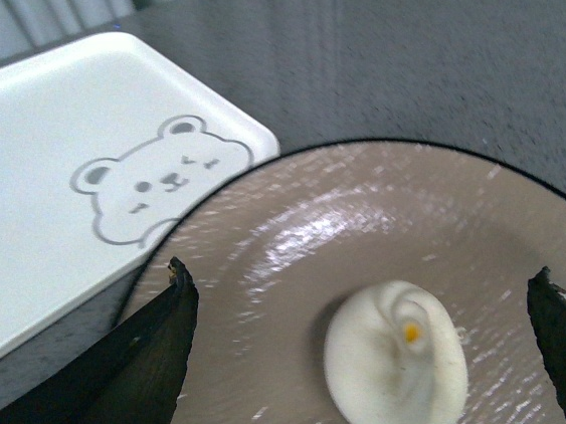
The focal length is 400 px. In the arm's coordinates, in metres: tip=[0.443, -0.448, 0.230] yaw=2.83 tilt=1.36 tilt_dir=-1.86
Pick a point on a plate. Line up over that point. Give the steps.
Plate: at (327, 221)
Spot straight below the gripper: (358, 385)
Offset right in the picture: about -0.012 m
Offset up in the picture: about 0.089 m
Picture right, in the arm's axes = (cos(yaw), sin(yaw)) = (cos(2.83), sin(2.83)) = (-0.952, 0.307)
Picture up, in the arm's axes = (-sin(yaw), cos(yaw)) = (-0.307, -0.952)
Move = offset right * picture right + offset up * picture up = -0.012 * (-0.952, 0.307) + 0.089 * (-0.307, -0.952) = (-0.016, -0.088) m
New position = tip + move = (0.443, -0.448) + (-0.016, -0.088) = (0.427, -0.536) m
Distance to move = sqrt((-0.016)^2 + (-0.088)^2) = 0.089 m
Lined up to begin with (within 0.02 m)? 0.089 >= 0.02, so no
